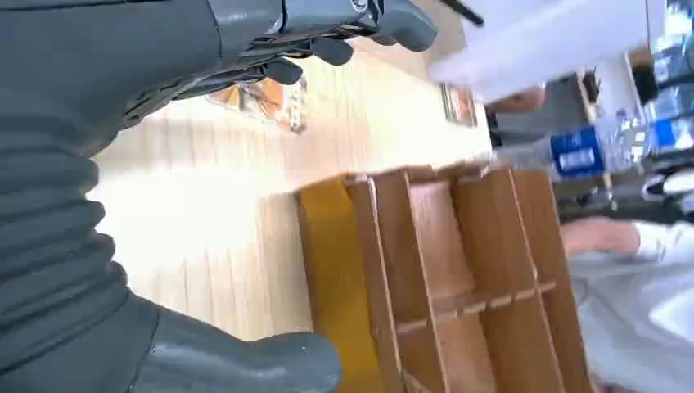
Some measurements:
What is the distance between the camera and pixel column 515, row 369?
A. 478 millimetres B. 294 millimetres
B
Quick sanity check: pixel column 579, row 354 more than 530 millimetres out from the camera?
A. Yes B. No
B
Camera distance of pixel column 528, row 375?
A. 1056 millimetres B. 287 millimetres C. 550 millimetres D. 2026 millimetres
B
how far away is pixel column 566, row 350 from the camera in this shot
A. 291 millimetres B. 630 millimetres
A
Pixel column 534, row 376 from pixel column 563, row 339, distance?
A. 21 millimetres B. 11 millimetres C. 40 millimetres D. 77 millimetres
C
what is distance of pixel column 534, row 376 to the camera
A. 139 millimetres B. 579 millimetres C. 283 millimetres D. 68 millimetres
C
